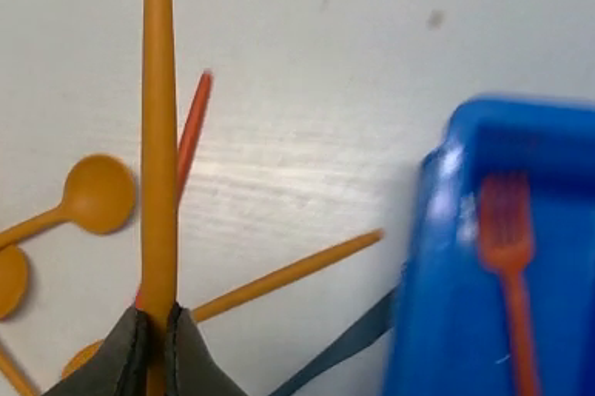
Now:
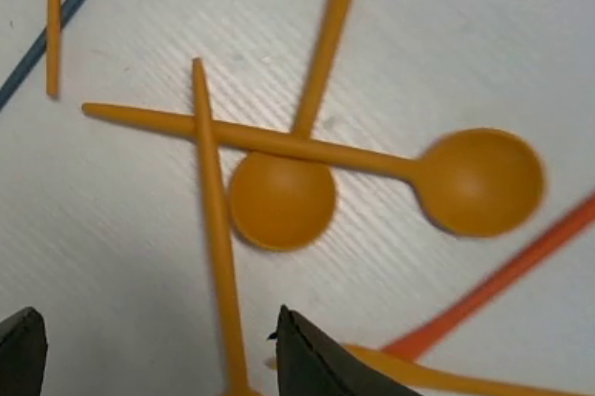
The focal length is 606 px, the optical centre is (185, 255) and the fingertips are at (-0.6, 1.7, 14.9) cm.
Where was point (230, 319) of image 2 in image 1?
[15, 375]
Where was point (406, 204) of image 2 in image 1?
[76, 232]
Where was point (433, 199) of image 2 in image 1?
[85, 221]
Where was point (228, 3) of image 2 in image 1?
out of view
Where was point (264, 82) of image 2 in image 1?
out of view
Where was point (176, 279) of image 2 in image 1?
out of view
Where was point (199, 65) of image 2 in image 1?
out of view
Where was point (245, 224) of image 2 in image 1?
out of view
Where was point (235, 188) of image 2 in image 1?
out of view
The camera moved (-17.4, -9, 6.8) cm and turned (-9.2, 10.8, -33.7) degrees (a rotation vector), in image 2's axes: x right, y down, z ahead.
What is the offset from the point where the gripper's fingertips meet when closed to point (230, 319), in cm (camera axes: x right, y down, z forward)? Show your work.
Same point in image 1: (15, 375)
Lens distortion: small
Corrected for the turn = (15, 375) rotated by (9.2, -10.8, 33.7) degrees = (-123, 130)
Disparity in x = -123 - 230 = -353 px
Pixels from centre = -123 - 185 = -308 px
Depth = (focal length * move right - pixels from centre * move ahead) / disparity = (606 * (-17.4) - (-308) * 6.8) / (-353) = (-10544.4 - (-2094.4)) / (-353) = -8450 / (-353) = 23.9 cm
Right of the camera = (x - centre x) * depth / focal length = (230 - 185) * 23.9 / 606 = 1.8 cm
Down from the camera = (y - centre y) * depth / focal length = (319 - 255) * 23.9 / 606 = 2.5 cm
Offset = (right, down, depth) - fingertips = (1.8, 2.5, 23.9) - (-0.6, 1.7, 14.9) = (2.4, 0.8, 9.0) cm
Would closing now pinch that exact spot? no
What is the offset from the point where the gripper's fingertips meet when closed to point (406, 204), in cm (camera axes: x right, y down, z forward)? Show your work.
Same point in image 1: (76, 232)
Lens distortion: small
Corrected for the turn = (76, 232) rotated by (9.2, -10.8, 33.7) degrees = (18, 39)
Disparity in x = 18 - 406 = -388 px
Pixels from centre = 18 - 185 = -167 px
Depth = (focal length * move right - pixels from centre * move ahead) / disparity = (606 * (-17.4) - (-167) * 6.8) / (-388) = (-10544.4 - (-1135.6)) / (-388) = -9408.8 / (-388) = 24.2 cm
Right of the camera = (x - centre x) * depth / focal length = (406 - 185) * 24.2 / 606 = 8.8 cm
Down from the camera = (y - centre y) * depth / focal length = (204 - 255) * 24.2 / 606 = -2.0 cm
Offset = (right, down, depth) - fingertips = (8.8, -2.0, 24.2) - (-0.6, 1.7, 14.9) = (9.4, -3.7, 9.3) cm
Would closing now pinch that exact spot? no
